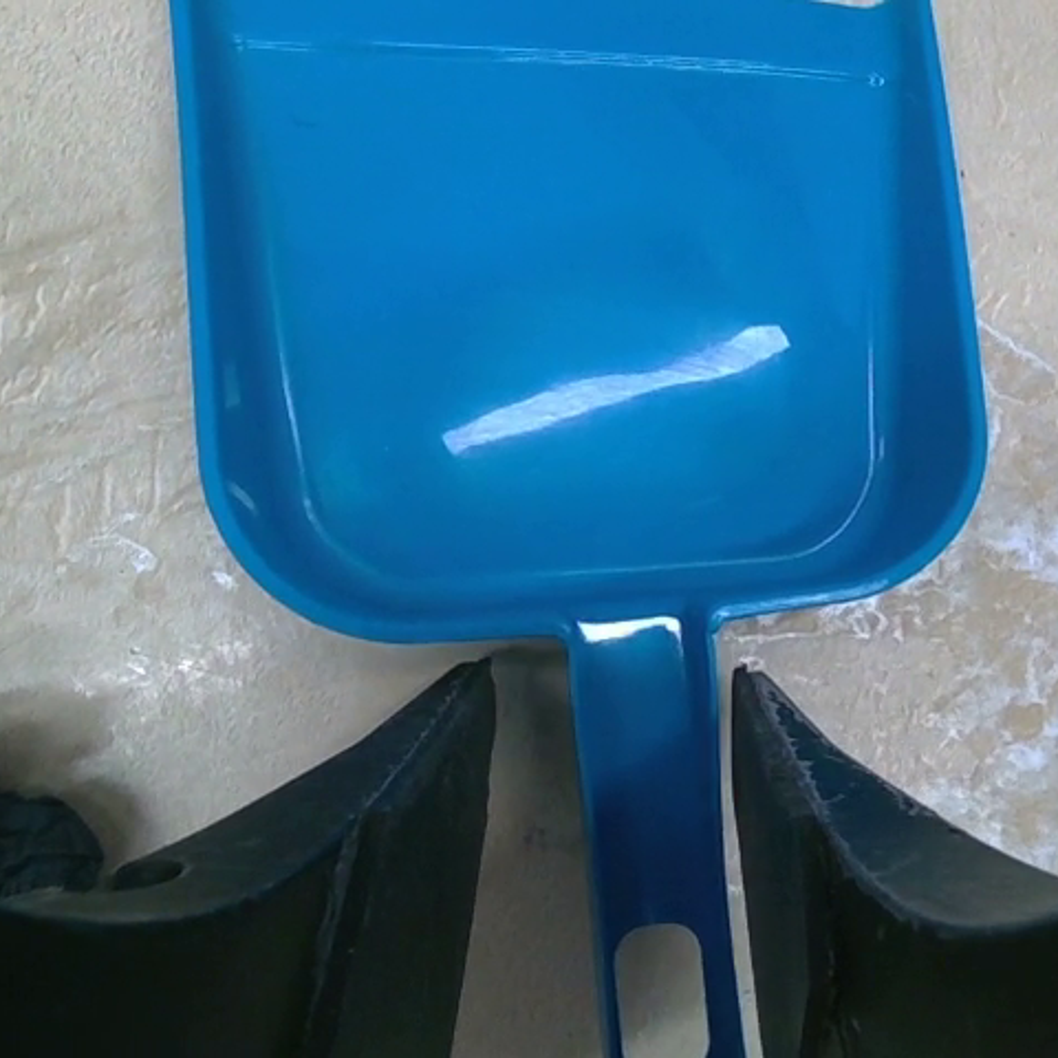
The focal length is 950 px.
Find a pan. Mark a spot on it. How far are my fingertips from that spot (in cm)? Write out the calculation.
Where the fingertips would meet: pixel (609, 693), depth ≈ 14.8 cm
Pan: pixel (583, 307), depth ≈ 15.5 cm
Ahead = object depth - fingertip depth = 15.5 - 14.8 = 0.7 cm
Right of the fingertips ≈ -0.5 cm
Down from the fingertips ≈ -6.2 cm
Distance = √(ahead² + right² + down²) = √(0.7² + (-0.5)² + (-6.2)²) = 6.3 cm
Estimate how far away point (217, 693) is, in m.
0.144
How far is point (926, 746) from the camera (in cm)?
16.6
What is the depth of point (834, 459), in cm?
16.2
